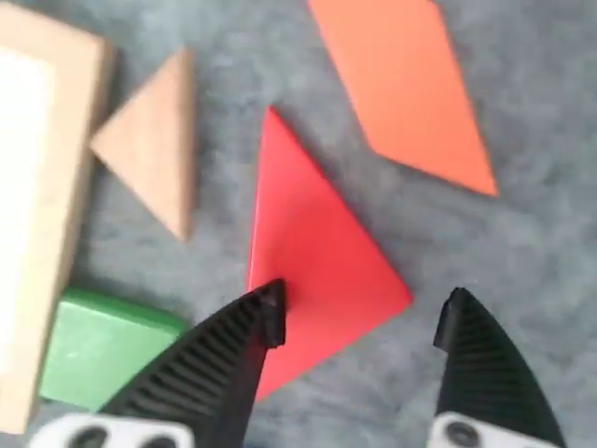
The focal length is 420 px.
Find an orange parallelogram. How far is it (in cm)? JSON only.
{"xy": [406, 89], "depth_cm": 10.0}
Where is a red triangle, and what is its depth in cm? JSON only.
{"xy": [313, 253], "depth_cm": 11.7}
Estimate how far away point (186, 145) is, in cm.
10.5
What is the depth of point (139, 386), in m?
0.08
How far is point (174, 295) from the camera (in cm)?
12.8
